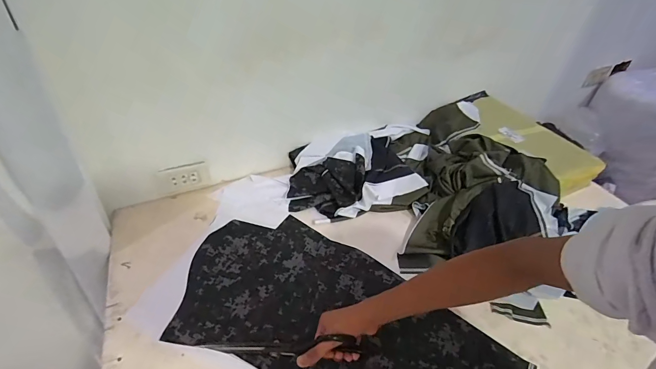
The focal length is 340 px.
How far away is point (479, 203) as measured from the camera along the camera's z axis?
2.438 ft

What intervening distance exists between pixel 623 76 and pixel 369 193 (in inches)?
46.68

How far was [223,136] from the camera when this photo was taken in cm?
89.1

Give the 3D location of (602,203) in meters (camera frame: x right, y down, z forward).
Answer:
(0.697, 0.048, 0.862)

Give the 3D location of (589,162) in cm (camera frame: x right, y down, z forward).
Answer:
(65.1, -5.5, 84.2)

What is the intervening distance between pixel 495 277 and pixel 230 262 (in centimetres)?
52.2

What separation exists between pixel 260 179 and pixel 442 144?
537 millimetres

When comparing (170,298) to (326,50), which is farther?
(326,50)

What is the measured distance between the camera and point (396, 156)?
0.958m

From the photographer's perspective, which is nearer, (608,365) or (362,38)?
(608,365)

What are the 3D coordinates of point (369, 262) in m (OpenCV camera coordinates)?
(0.091, 0.169, 0.733)

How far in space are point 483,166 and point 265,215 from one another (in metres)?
0.540

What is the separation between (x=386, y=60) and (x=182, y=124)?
0.780 meters

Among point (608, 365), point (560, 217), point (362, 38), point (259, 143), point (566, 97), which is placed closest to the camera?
point (608, 365)

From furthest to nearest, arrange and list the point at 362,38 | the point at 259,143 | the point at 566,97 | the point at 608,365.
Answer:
the point at 566,97 > the point at 362,38 > the point at 259,143 > the point at 608,365

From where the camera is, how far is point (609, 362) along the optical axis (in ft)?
1.861

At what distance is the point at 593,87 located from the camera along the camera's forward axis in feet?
4.280

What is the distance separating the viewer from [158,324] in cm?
62.3

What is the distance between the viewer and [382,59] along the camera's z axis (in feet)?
4.111

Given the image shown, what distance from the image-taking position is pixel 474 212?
29.16 inches

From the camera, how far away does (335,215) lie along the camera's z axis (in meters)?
0.821

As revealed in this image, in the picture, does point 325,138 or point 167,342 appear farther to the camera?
point 325,138

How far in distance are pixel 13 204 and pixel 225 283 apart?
407 millimetres
